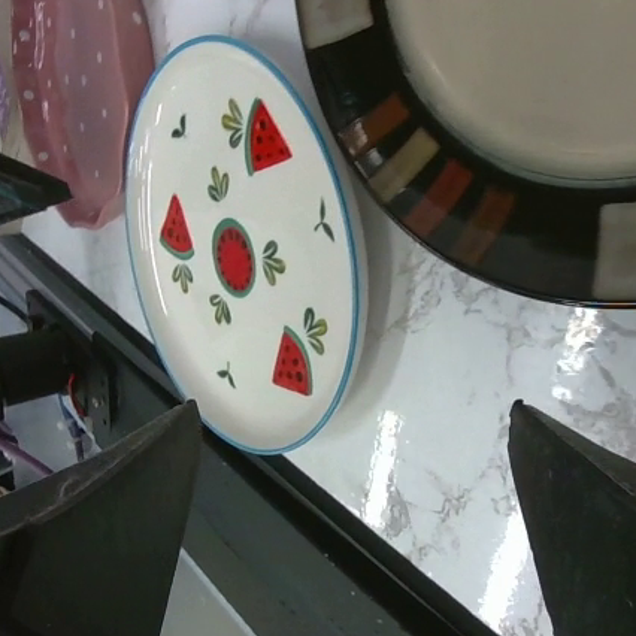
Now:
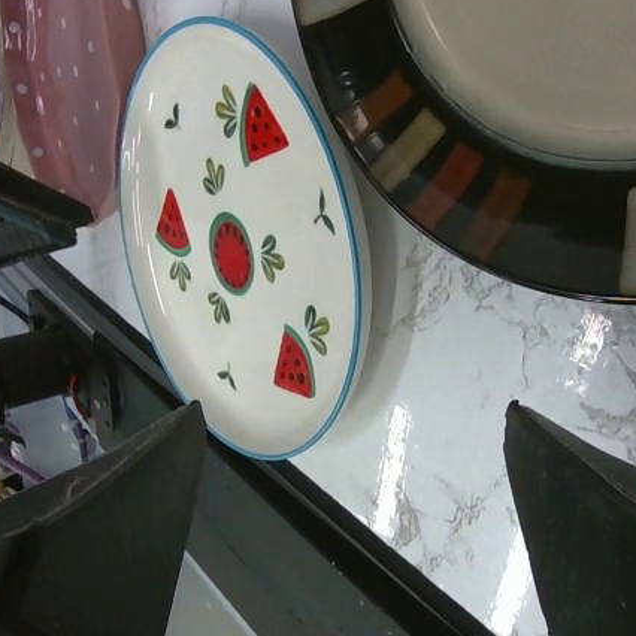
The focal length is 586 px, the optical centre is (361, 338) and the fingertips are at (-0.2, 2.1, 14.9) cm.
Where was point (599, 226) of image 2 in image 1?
[576, 237]
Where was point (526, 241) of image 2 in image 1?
[510, 250]
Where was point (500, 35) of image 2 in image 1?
[488, 65]
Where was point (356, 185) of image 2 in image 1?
[355, 196]
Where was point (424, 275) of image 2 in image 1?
[417, 280]
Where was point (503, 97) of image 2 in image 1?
[491, 121]
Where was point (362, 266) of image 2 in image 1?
[359, 271]
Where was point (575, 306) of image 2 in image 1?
[555, 310]
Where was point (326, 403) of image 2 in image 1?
[323, 400]
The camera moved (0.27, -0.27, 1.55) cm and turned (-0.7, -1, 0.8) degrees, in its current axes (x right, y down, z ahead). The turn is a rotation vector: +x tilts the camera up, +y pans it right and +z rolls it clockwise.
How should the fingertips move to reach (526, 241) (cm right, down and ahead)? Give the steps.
Match in image 1: (510, 250)
Lens distortion: small
With the camera's turn undone = (510, 250) rotated by (0.7, 1, -0.8) degrees = (520, 240)
Parallax in x = 520 - 526 = -6 px, too small to triangulate
Estimated depth: about 15.6 cm
Right of the camera = (x - centre x) * depth / focal length = (526 - 361) * 15.6 / 586 = 4.4 cm
Down from the camera = (y - centre y) * depth / focal length = (241 - 338) * 15.6 / 586 = -2.6 cm
Offset = (right, down, depth) - fingertips = (4.4, -2.6, 15.6) - (-0.2, 2.1, 14.9) = (4.6, -4.7, 0.7) cm
Would the fingertips close on that exact spot? no
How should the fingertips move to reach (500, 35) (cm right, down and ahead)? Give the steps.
Match in image 1: (488, 65)
Lens distortion: small
With the camera's turn undone = (488, 65) rotated by (0.7, 1, -0.8) degrees = (496, 53)
Parallax in y = 53 - 35 = 18 px
Pixels from centre = 53 - 338 = -285 px
Depth = (focal length * move down - pixels from centre * move ahead) / parallax = (586 * (-0.27) - (-285) * 1.55) / 18 = (-158.22 - (-441.75)) / 18 = 283.53 / 18 = 15.8 cm
Right of the camera = (x - centre x) * depth / focal length = (500 - 361) * 15.8 / 586 = 3.7 cm
Down from the camera = (y - centre y) * depth / focal length = (35 - 338) * 15.8 / 586 = -8.2 cm
Offset = (right, down, depth) - fingertips = (3.7, -8.2, 15.8) - (-0.2, 2.1, 14.9) = (3.9, -10.3, 0.9) cm
Would the fingertips close on that exact spot? no
